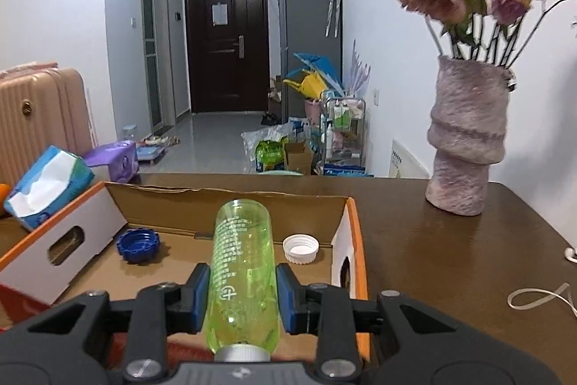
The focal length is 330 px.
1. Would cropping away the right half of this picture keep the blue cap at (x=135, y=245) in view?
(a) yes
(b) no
a
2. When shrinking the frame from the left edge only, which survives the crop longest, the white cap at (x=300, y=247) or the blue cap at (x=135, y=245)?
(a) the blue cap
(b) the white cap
b
